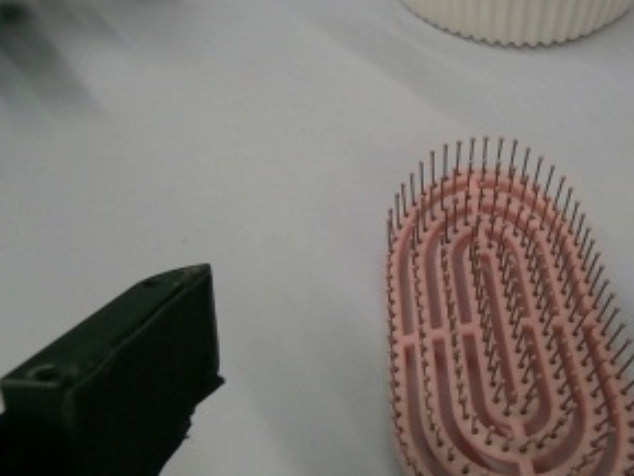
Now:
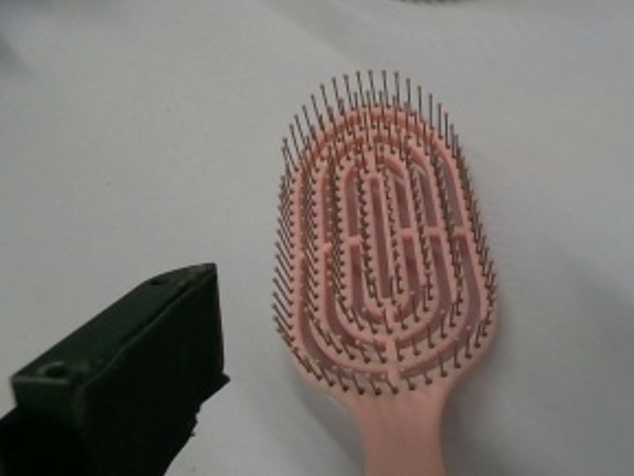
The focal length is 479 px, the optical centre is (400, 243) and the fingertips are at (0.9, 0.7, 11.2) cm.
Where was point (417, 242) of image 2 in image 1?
[540, 334]
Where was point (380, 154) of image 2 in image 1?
[490, 227]
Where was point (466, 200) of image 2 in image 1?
[587, 284]
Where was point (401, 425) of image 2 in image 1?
out of view
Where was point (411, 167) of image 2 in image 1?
[525, 244]
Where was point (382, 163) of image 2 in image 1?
[493, 237]
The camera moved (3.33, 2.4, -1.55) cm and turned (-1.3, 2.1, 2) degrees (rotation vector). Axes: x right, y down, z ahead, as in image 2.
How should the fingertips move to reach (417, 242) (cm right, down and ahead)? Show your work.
Match in image 1: (540, 334)
Lens distortion: small
Corrected for the turn = (540, 334) rotated by (1.3, -2.1, -2) degrees = (523, 317)
Shift in x = 523 - 417 = 106 px
Pixels from centre = 523 - 400 = 123 px
Depth = (focal length * move right - pixels from centre * move ahead) / shift = (479 * 3.33 - 123 * (-1.55)) / 106 = (1595.07 - (-190.65)) / 106 = 1785.72 / 106 = 16.8 cm
Right of the camera = (x - centre x) * depth / focal length = (417 - 400) * 16.8 / 479 = 0.6 cm
Down from the camera = (y - centre y) * depth / focal length = (242 - 243) * 16.8 / 479 = 0.0 cm
From the fingertips = (right, down, depth) - fingertips = (0.6, 0.0, 16.8) - (0.9, 0.7, 11.2) = (-0.3, -0.7, 5.6) cm
Would closing now pinch that exact spot? no
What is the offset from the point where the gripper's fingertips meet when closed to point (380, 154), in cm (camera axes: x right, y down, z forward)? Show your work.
Match in image 1: (490, 227)
Lens distortion: small
Corrected for the turn = (490, 227) rotated by (1.3, -2.1, -2) degrees = (471, 213)
Shift in x = 471 - 380 = 91 px
Pixels from centre = 471 - 400 = 71 px
Depth = (focal length * move right - pixels from centre * move ahead) / shift = (479 * 3.33 - 71 * (-1.55)) / 91 = (1595.07 - (-110.05)) / 91 = 1705.12 / 91 = 18.7 cm
Right of the camera = (x - centre x) * depth / focal length = (380 - 400) * 18.7 / 479 = -0.8 cm
Down from the camera = (y - centre y) * depth / focal length = (154 - 243) * 18.7 / 479 = -3.5 cm
From the fingertips = (right, down, depth) - fingertips = (-0.8, -3.5, 18.7) - (0.9, 0.7, 11.2) = (-1.7, -4.2, 7.5) cm
Would closing now pinch that exact spot? no
